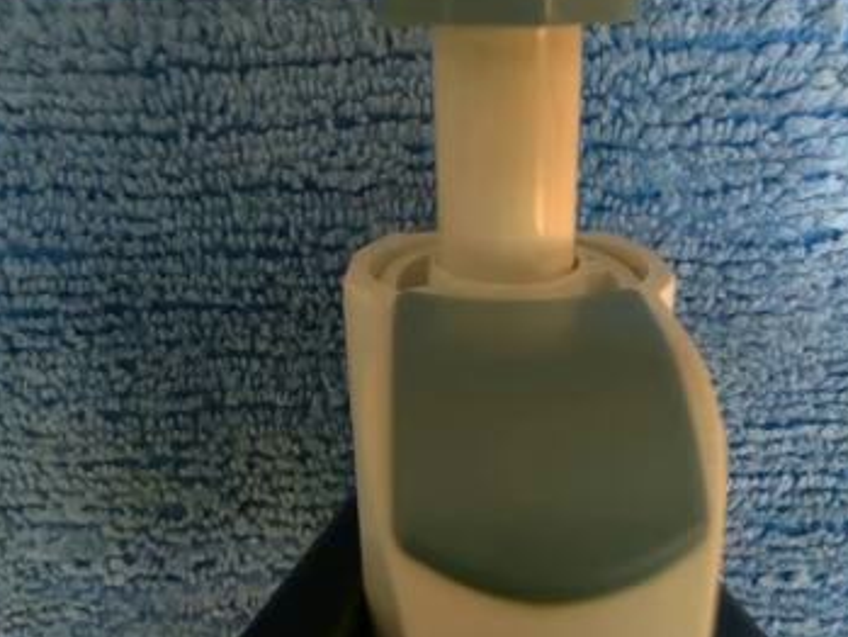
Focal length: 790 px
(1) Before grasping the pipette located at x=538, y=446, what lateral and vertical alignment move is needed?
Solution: Move 0.006m right and 0.035m up.
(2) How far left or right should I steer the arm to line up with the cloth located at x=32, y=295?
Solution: Close to 0.056m left.
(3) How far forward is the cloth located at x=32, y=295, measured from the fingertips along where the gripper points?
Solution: Looks like 0.011m.
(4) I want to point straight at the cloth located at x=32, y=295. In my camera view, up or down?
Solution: Up, in the image.
